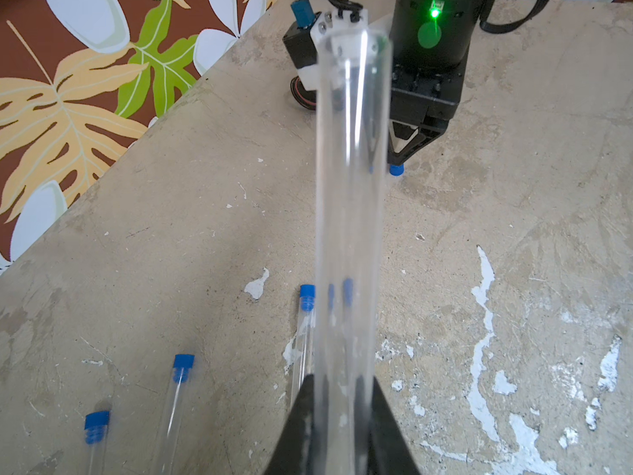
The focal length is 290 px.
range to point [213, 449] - 9.6 inches
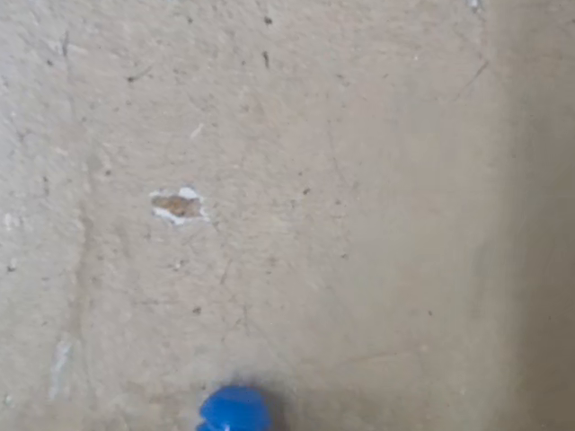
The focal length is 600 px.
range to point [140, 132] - 4.5 inches
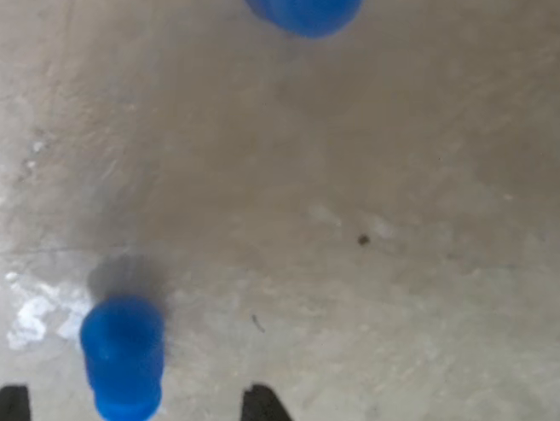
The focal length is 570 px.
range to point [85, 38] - 3.7 inches
